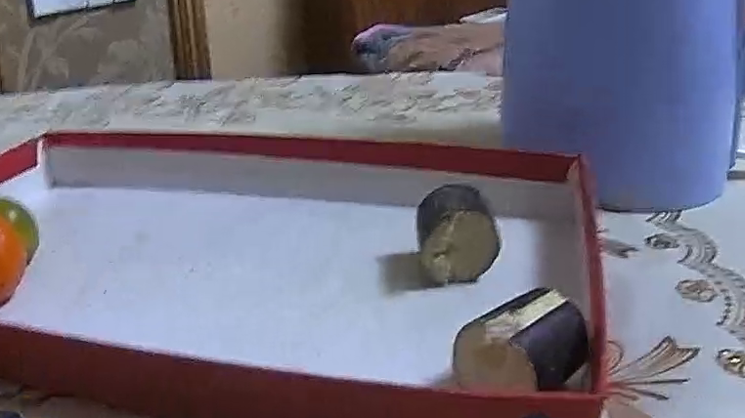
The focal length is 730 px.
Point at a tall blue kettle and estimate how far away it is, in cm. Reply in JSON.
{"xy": [631, 69], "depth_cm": 34.3}
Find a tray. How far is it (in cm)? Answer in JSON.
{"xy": [223, 280], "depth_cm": 31.9}
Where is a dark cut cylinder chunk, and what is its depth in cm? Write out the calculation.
Position in the image: (457, 232)
Endpoints: (453, 183), (462, 281)
Apparent size = √((462 - 453)² + (281 - 183)²) = 98 px
Physical size ≈ 4.2 cm
Depth = focal length × physical size / apparent size = 730 × 4.2 / 98 = 31.3 cm
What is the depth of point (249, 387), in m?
0.210
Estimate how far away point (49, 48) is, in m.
1.014
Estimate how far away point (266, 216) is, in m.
0.375
